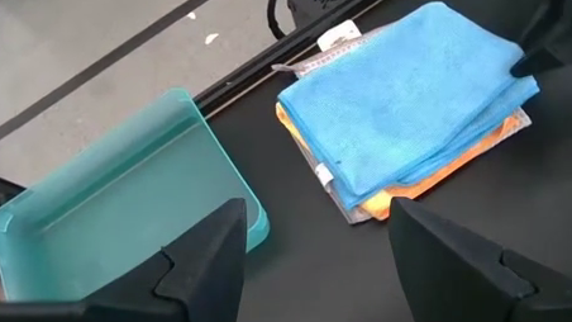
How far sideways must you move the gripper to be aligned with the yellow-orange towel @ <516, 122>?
0.220 metres to the right, roughly.
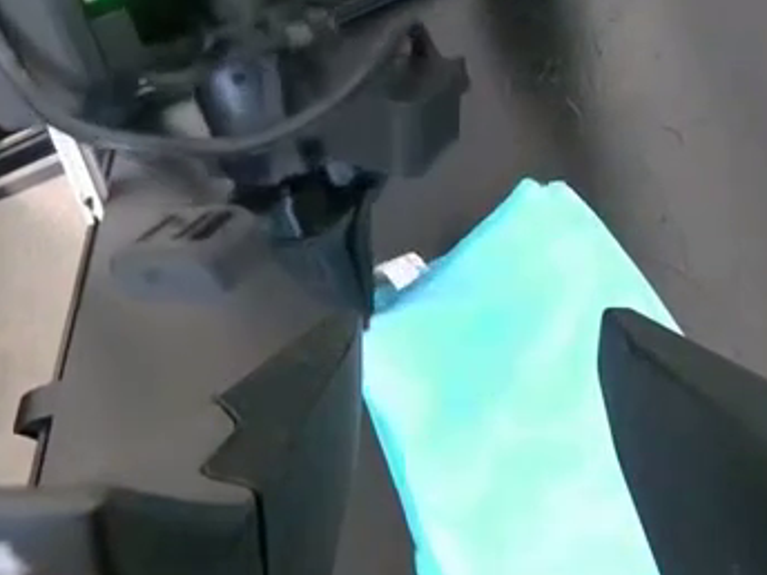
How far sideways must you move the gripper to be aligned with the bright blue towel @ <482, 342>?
0.027 metres to the right, roughly.
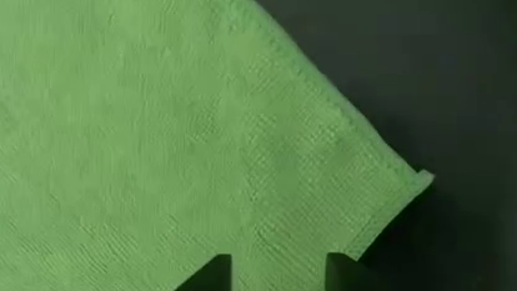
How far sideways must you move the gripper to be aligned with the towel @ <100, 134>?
0.065 metres to the left, roughly.
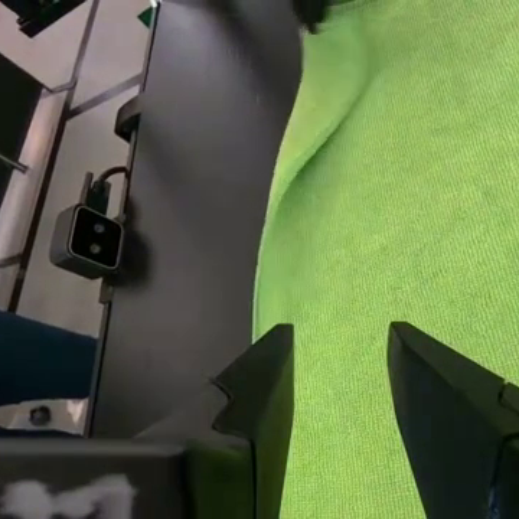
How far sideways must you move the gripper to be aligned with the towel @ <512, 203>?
0.100 metres to the right, roughly.
